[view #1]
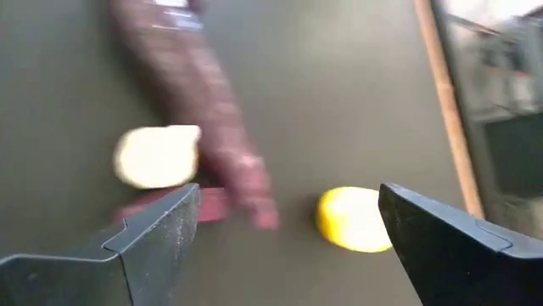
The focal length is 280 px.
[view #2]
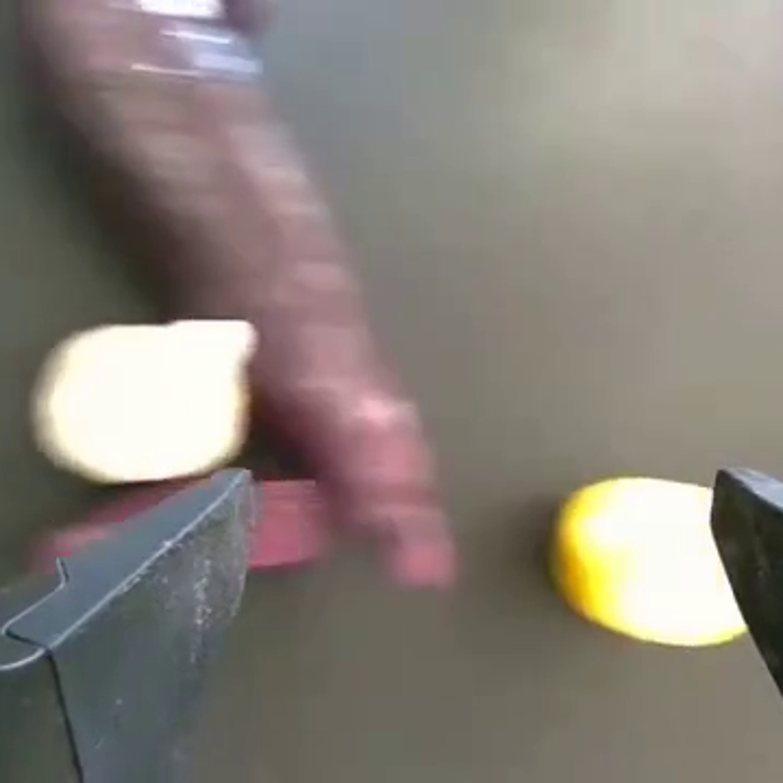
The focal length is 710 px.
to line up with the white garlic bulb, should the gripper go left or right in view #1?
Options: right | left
left
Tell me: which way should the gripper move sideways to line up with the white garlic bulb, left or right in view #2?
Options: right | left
left
